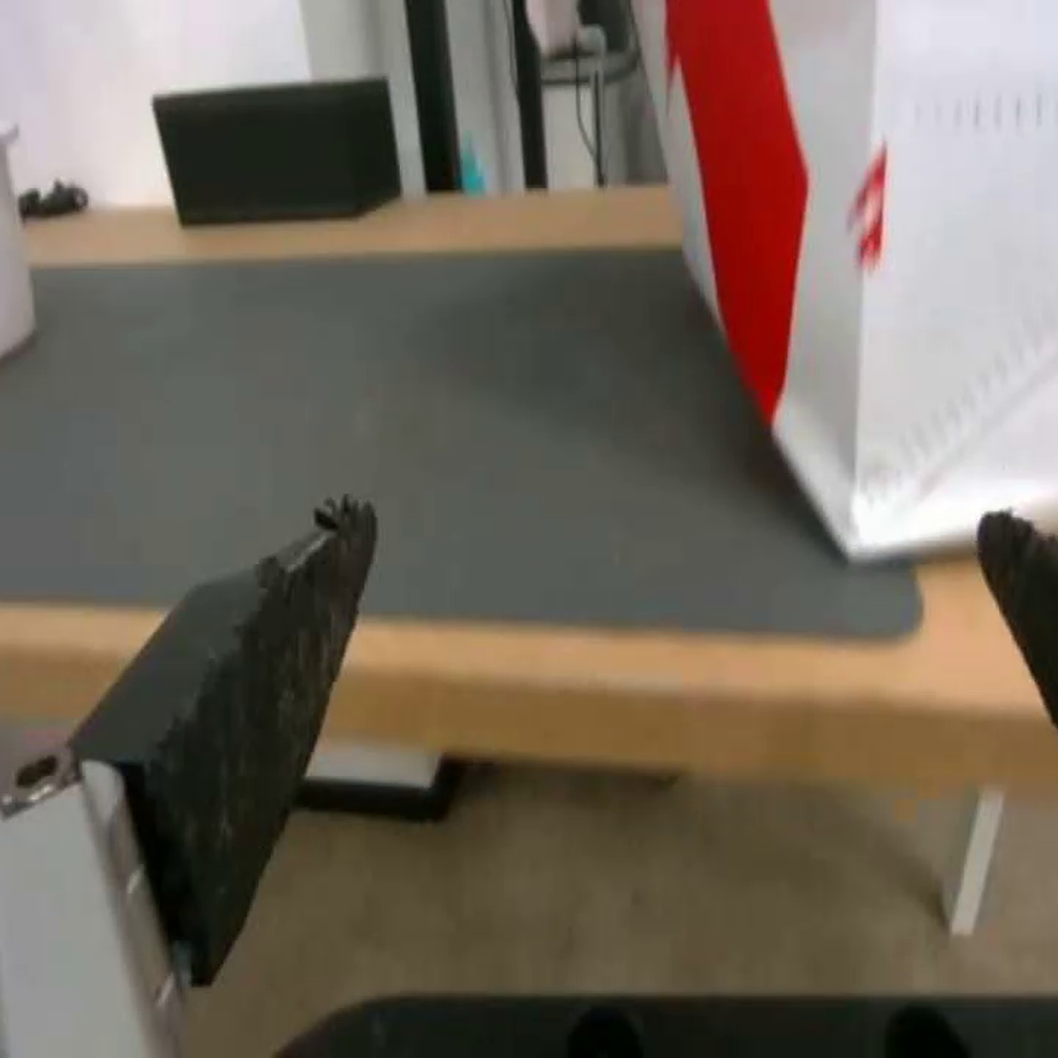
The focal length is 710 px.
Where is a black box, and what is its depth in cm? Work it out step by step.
Location: (275, 152)
Endpoints: (166, 161), (396, 144)
Size in pixels = sqrt((396 - 166)^2 + (161 - 144)^2) = 231 px
Real size: about 23.4 cm
Depth = focal length * real size / size in pixels = 710 * 23.4 / 231 = 71.9 cm
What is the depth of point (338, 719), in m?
0.218
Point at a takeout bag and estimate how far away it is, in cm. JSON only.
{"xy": [1001, 237], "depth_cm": 19.4}
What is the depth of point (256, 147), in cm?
71.8
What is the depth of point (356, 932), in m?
1.073
